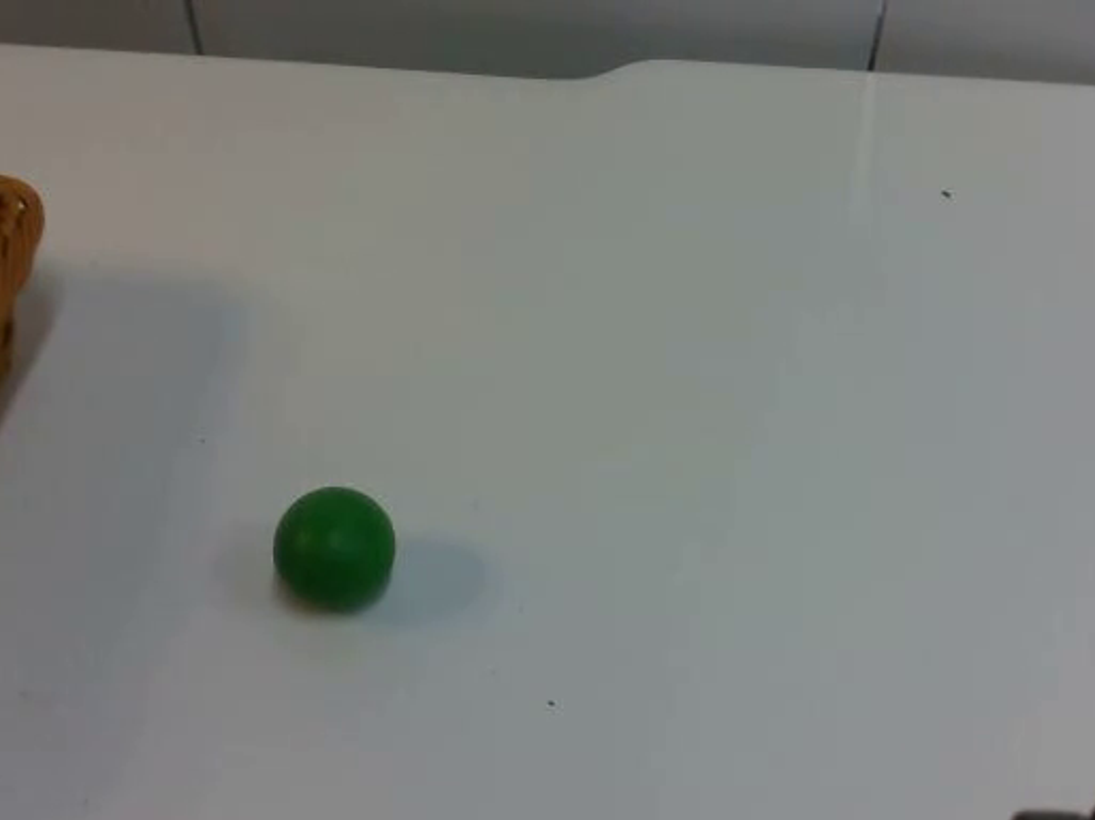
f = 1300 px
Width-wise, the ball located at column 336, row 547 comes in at 4.2 cm.
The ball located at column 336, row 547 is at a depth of 45.3 cm.
